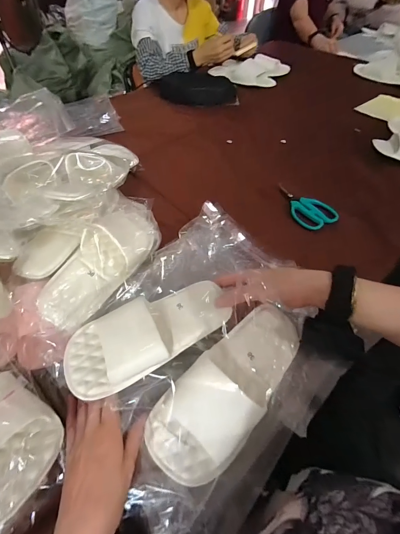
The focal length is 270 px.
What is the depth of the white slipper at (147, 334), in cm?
35.9
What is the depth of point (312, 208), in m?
0.563
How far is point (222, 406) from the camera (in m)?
0.290
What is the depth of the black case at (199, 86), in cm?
93.3
